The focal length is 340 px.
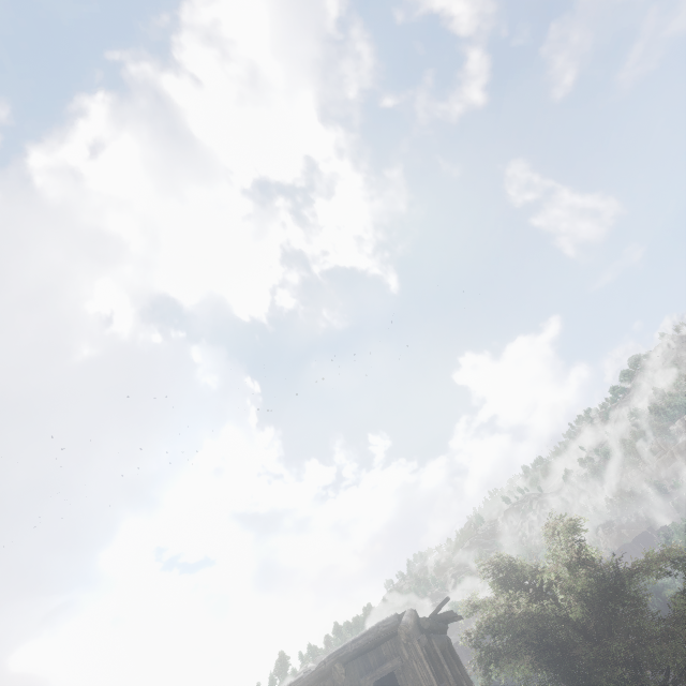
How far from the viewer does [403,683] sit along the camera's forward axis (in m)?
9.60

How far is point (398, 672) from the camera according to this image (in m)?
9.78

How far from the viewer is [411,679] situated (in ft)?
31.6

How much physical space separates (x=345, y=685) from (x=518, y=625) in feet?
40.5

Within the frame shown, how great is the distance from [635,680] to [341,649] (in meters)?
17.8

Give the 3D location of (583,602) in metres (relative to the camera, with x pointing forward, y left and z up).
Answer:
(16.61, -11.65, -12.59)

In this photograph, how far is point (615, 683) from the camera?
1595cm

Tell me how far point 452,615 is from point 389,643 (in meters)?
4.25

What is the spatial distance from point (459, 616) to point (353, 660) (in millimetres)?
6605

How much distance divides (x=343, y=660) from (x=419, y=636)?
2.62 meters

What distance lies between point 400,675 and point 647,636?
60.4 ft

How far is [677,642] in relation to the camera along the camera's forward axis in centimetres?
1623

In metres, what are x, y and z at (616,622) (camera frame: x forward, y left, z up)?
(18.55, -14.81, -15.10)

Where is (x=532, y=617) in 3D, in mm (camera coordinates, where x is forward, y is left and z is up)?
(18094, -9980, -14503)

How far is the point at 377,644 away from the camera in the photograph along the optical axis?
34.0 ft

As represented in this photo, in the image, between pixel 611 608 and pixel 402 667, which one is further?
pixel 611 608

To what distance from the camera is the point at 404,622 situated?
10578 millimetres

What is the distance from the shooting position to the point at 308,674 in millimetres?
10500

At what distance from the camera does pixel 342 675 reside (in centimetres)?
1016
